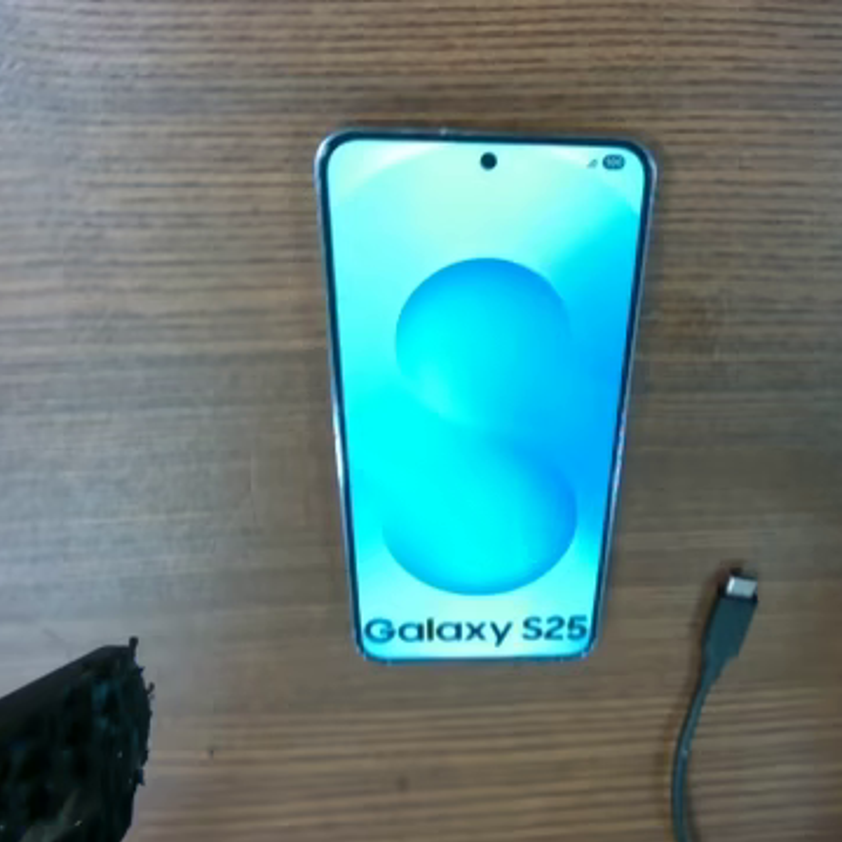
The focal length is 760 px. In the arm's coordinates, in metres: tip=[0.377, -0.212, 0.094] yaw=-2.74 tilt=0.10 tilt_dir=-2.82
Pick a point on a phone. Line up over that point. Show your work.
Phone: at (484, 226)
Spot straight below the gripper: (473, 386)
Offset right in the image ~ 0.003 m
Offset up in the image ~ 0.038 m
Image right, in the arm's axes = (cos(yaw), sin(yaw)) = (cos(-2.74), sin(-2.74)) = (-0.920, -0.391)
Image up, in the arm's axes = (-sin(yaw), cos(yaw)) = (0.391, -0.920)
Move = offset right * image right + offset up * image up = 0.003 * (-0.920, -0.391) + 0.038 * (0.391, -0.920) = (0.012, -0.036) m
Target = tip + move = (0.377, -0.212) + (0.012, -0.036) = (0.389, -0.248) m
Distance to move = sqrt(0.012**2 + (-0.036)**2) = 0.038 m
Lined up already (within 0.02 m)? 0.038 >= 0.02, so no
